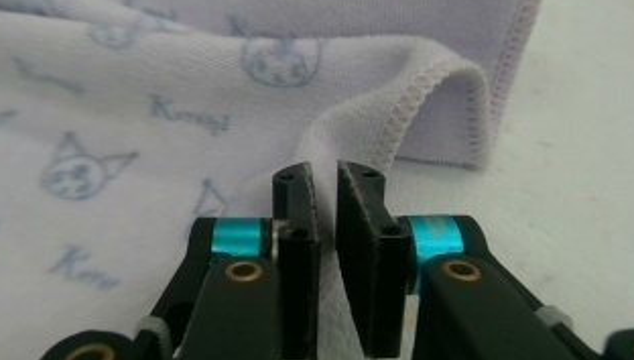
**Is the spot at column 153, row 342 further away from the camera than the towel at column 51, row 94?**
No.

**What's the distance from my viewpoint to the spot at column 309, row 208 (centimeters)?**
8.6 cm.

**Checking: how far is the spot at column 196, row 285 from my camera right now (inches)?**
2.9 in.

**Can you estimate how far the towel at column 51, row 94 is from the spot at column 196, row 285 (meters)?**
0.110 m.

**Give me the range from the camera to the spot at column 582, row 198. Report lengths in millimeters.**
137 mm.

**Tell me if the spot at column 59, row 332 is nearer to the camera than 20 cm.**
Yes.

